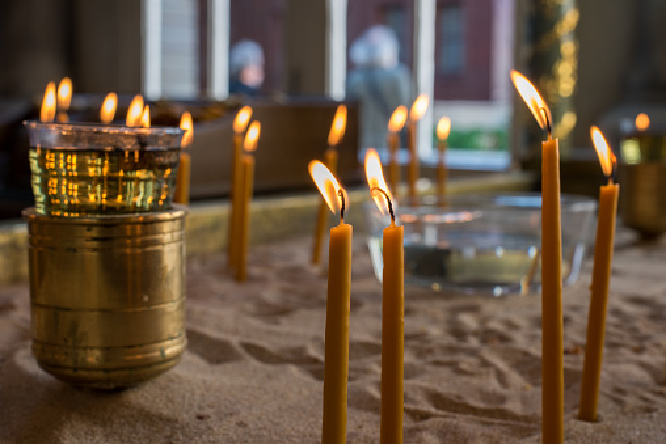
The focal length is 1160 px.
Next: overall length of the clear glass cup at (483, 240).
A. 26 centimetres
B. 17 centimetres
B
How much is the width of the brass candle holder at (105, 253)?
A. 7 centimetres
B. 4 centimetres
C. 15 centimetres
A
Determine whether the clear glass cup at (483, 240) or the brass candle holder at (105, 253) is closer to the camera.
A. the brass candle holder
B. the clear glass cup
A
